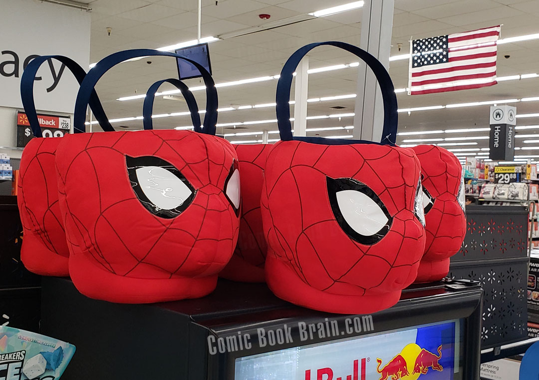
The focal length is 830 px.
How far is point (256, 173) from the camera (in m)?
1.576
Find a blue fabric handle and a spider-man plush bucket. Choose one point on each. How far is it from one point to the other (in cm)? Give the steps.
Blue fabric handle: at (135, 54), depth: about 150.9 cm
Spider-man plush bucket: at (341, 209), depth: about 135.5 cm
Difference across the image: about 45.3 cm
Depth difference = 150.9 - 135.5 = 15.4 cm
Distance = sqrt(difference across the image^2 + depth difference^2) = sqrt(45.3^2 + 15.4^2) = 47.8 cm
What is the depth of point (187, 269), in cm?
138.0
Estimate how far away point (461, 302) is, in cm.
163.2
